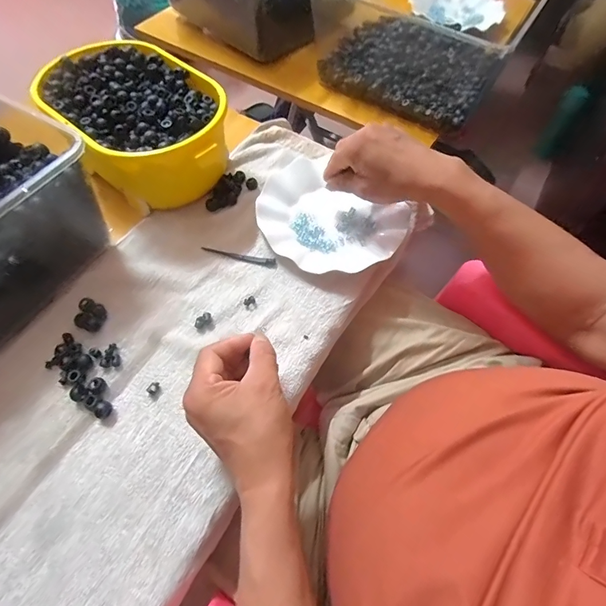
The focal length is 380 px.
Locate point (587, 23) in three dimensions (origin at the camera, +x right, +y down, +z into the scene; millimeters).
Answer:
(976, -958, 1300)

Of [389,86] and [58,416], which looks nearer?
[58,416]

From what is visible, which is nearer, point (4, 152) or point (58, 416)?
point (58, 416)

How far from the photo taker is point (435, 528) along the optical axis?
24.9 centimetres

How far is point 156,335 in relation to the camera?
1.326 ft

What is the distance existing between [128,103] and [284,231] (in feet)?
0.764

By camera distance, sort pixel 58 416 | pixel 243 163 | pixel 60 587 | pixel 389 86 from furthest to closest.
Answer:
1. pixel 389 86
2. pixel 243 163
3. pixel 58 416
4. pixel 60 587

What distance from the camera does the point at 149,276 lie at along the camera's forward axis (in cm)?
43.3

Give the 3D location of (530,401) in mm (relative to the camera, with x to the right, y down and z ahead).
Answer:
(166, 72, 277)

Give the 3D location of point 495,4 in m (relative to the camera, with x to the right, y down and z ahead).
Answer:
(0.403, -0.625, 0.795)

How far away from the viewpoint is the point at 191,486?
336 millimetres

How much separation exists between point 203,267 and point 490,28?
84.4cm

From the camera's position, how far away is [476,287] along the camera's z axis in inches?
17.72

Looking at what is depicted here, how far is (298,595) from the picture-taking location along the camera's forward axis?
0.251m

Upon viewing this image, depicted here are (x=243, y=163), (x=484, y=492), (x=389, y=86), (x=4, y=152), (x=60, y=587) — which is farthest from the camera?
(x=389, y=86)

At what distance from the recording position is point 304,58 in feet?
2.158

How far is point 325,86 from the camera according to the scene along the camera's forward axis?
642 millimetres

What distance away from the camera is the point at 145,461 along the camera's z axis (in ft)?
1.126

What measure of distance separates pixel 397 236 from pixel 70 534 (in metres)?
0.435

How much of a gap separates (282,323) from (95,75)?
1.215 feet

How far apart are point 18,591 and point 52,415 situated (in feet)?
0.446

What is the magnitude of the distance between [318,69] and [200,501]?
2.160 ft

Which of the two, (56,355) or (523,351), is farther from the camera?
(523,351)
